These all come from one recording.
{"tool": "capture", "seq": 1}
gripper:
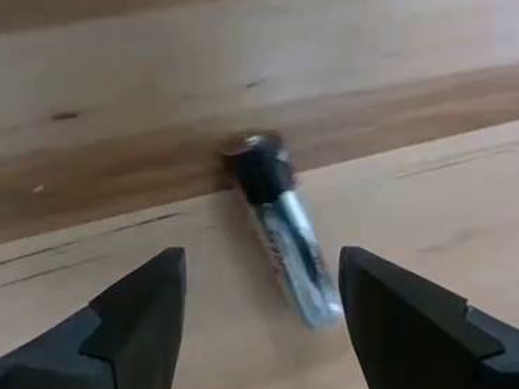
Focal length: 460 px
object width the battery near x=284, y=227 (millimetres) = 13
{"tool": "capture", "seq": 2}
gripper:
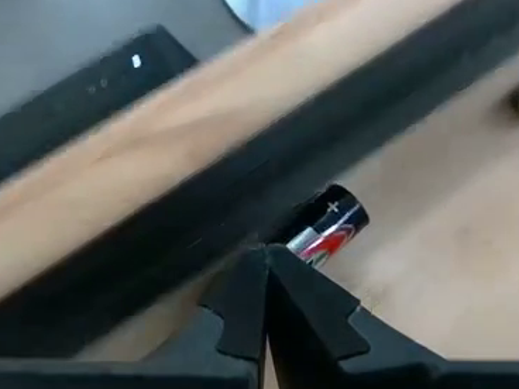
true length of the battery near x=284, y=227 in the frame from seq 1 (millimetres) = 56
